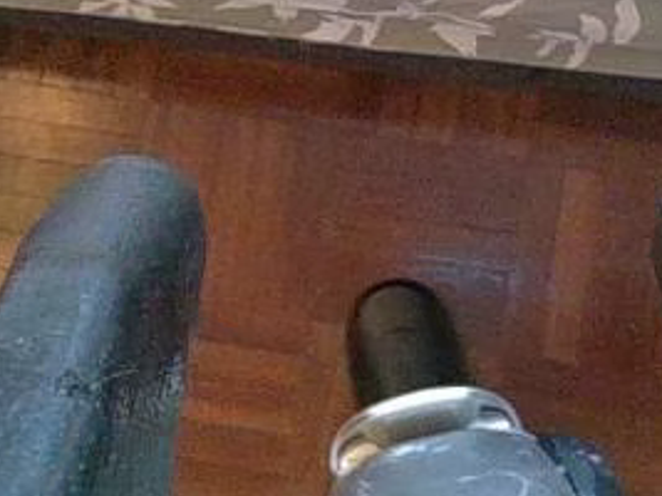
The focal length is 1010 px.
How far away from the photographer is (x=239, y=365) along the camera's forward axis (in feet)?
2.244

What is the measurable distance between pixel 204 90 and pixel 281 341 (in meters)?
0.176

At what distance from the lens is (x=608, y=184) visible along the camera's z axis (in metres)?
0.663

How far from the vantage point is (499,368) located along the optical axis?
677 millimetres

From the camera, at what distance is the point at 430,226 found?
0.671m

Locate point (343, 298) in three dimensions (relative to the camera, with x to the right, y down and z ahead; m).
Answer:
(0.008, 0.034, 0.678)

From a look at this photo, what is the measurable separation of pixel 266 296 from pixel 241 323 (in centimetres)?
2.5

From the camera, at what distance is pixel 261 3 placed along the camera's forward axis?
40.5 centimetres

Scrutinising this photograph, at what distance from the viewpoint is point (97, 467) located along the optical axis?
6.2 centimetres

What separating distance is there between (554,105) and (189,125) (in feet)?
0.802

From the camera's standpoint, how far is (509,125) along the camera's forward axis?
26.09 inches

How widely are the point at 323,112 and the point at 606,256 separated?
0.212m

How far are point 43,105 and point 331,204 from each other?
0.672ft

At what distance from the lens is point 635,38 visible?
39.1 cm

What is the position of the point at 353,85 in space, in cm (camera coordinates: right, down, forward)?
(1.4, -10.9, 66.5)

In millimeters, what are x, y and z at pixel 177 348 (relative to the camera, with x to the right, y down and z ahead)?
(-14, 9, 90)

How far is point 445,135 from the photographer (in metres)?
0.665
